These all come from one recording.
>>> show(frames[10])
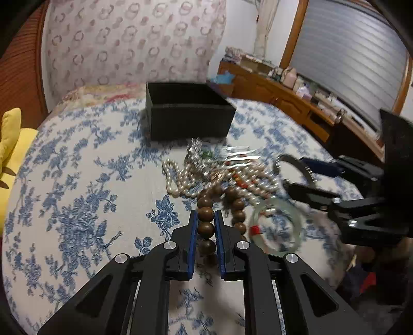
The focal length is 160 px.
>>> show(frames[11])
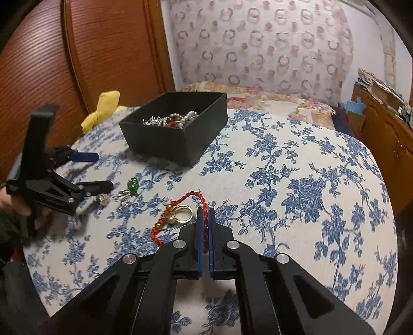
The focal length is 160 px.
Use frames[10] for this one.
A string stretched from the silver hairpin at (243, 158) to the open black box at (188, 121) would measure 9.5 cm.
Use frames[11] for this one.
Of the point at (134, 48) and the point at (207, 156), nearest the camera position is the point at (207, 156).
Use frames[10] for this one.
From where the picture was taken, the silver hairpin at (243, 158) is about 22.8 cm away.
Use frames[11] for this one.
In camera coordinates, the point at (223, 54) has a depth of 157.6 cm.
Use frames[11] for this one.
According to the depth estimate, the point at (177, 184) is 18.3 cm from the camera.
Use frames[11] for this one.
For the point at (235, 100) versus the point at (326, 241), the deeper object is the point at (235, 100).
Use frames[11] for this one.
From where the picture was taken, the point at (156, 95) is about 118.9 cm away.
